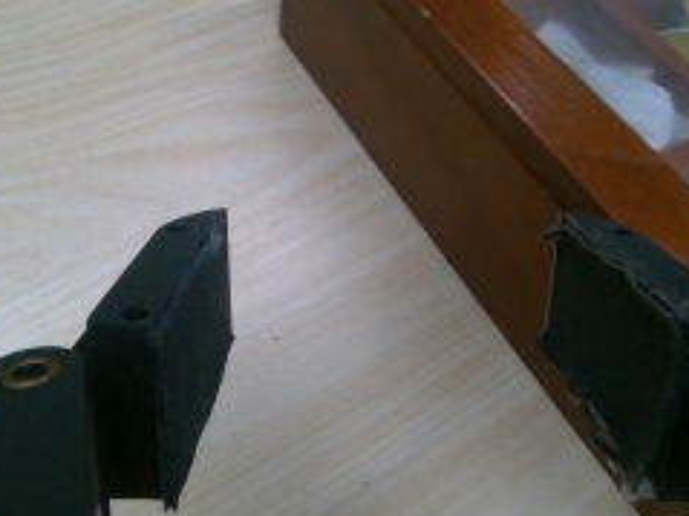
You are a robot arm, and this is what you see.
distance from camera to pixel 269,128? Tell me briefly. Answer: Roughly 20.3 cm from the viewpoint.
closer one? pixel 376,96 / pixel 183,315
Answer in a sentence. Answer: The closer one is pixel 183,315.
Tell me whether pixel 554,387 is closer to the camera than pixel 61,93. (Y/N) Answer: Y
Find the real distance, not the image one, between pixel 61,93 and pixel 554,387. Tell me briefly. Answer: About 17.4 cm apart.
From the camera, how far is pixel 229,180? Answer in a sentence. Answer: It's 19.0 cm away.
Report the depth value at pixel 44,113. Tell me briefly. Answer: Maybe 19.4 cm.
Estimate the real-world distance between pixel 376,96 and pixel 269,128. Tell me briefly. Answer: roughly 4.0 cm
